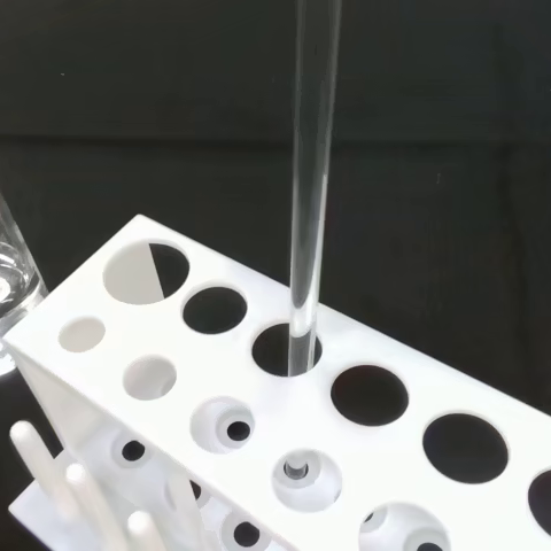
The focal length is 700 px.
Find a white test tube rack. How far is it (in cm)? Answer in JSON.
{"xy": [157, 404], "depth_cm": 20.9}
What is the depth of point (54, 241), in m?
0.389
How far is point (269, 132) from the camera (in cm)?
42.9
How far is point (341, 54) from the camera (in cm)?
47.5
